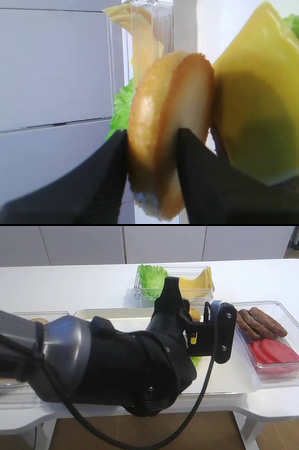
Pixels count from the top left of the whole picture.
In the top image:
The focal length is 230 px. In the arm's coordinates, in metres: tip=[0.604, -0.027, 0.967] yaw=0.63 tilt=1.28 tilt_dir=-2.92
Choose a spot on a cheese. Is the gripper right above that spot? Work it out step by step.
Cheese: pixel (254, 126)
Where the gripper would land: (241, 147)
Gap right in the picture ≈ 0.012 m
Gap up in the picture ≈ 0.013 m
Picture right, in the arm's axes = (cos(yaw), sin(yaw)) = (cos(0.63), sin(0.63)) = (0.808, 0.589)
Picture up, in the arm's axes = (-sin(yaw), cos(yaw)) = (-0.589, 0.808)
Move = gap right × picture right + gap up × picture up = 0.012 × (0.808, 0.589) + 0.013 × (-0.589, 0.808) = (0.002, 0.018) m
Goal = tip + move = (0.604, -0.027) + (0.002, 0.018) = (0.606, -0.009) m
Distance to move = √(0.002² + 0.018²) = 0.018 m
Lined up (within 0.02 m)? 0.018 < 0.02, so yes
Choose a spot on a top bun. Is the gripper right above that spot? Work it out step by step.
Top bun: pixel (168, 135)
Where the gripper would land: (241, 147)
Gap right in the picture ≈ 0.016 m, ignoring height (the point only appears left of the landing spot because of the viewpoint)
Gap up in the picture ≈ 0.012 m
Picture right, in the arm's axes = (cos(yaw), sin(yaw)) = (cos(0.63), sin(0.63)) = (0.808, 0.589)
Picture up, in the arm's axes = (-sin(yaw), cos(yaw)) = (-0.589, 0.808)
Move = gap right × picture right + gap up × picture up = 0.016 × (0.808, 0.589) + 0.012 × (-0.589, 0.808) = (0.006, 0.019) m
Goal = tip + move = (0.604, -0.027) + (0.006, 0.019) = (0.610, -0.008) m
Distance to move = √(0.006² + 0.019²) = 0.01992 m
Lined up (within 0.02 m)? 0.01992 < 0.02, so yes
